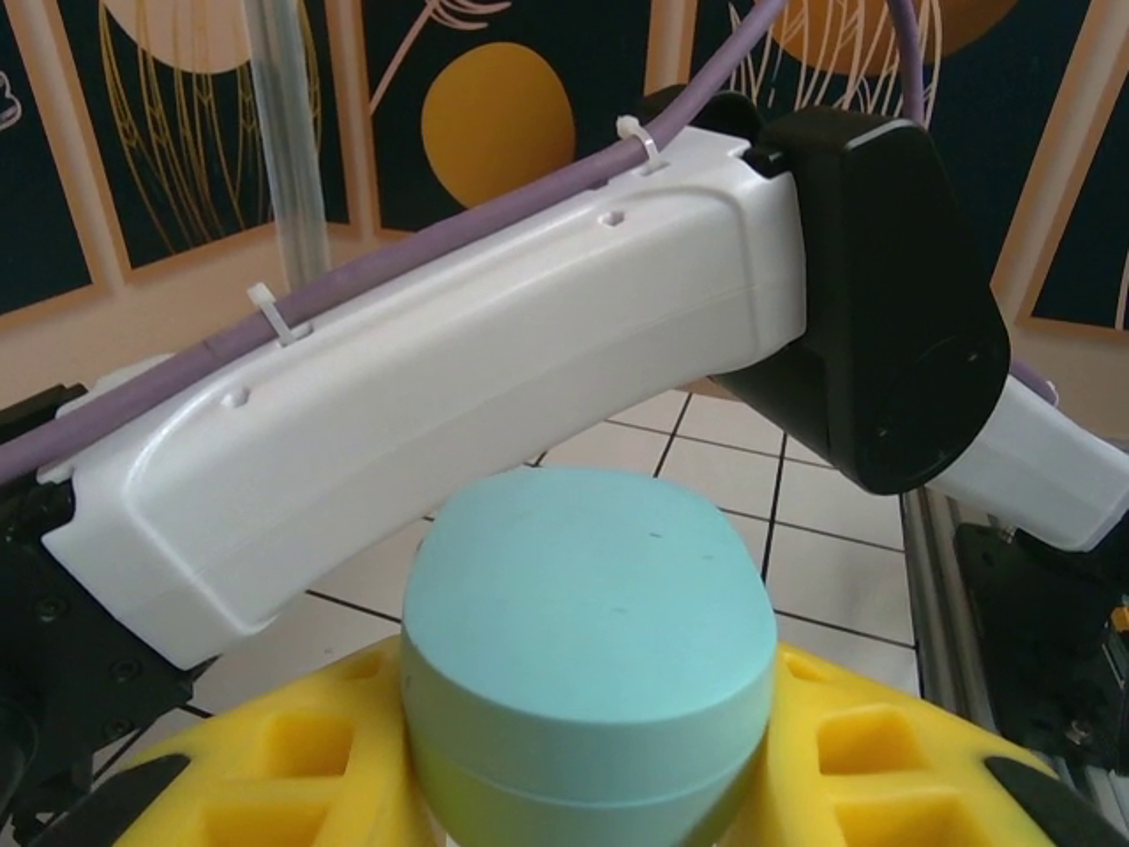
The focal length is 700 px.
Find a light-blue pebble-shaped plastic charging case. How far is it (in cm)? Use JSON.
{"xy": [590, 625], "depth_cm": 6.5}
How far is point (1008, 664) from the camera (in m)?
0.423
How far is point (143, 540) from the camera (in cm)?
13.7
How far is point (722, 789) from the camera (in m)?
0.063
